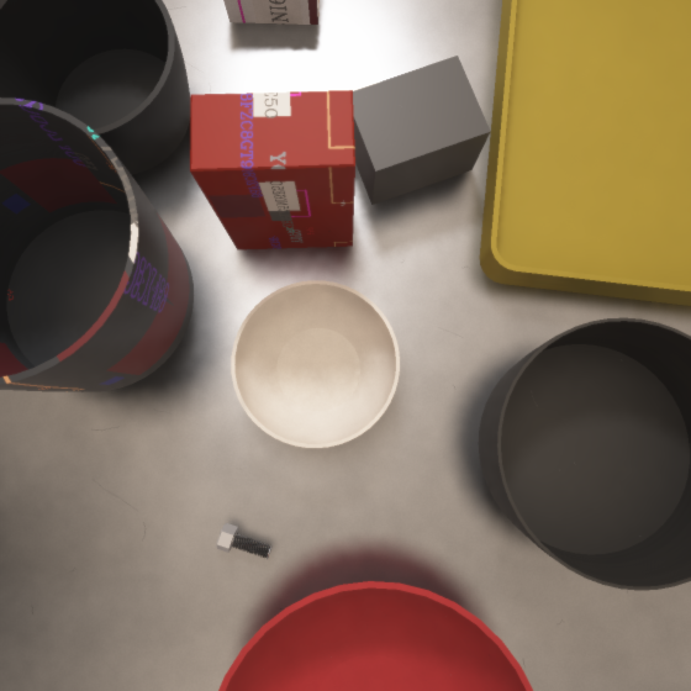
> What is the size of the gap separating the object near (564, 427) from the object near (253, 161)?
11.3 centimeters.
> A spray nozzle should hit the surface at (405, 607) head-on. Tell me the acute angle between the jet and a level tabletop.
42°.
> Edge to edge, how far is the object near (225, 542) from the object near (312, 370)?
5.9 centimeters.
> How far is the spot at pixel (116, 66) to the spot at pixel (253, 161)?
18.6 centimeters.
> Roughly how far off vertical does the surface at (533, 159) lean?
90°.
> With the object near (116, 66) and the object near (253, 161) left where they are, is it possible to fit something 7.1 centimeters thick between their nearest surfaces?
No.
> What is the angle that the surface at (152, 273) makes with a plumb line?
2°.
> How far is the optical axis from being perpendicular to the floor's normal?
81°.
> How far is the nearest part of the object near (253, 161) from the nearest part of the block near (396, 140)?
0.9 centimeters.
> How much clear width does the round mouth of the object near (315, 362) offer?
8.3 centimeters.
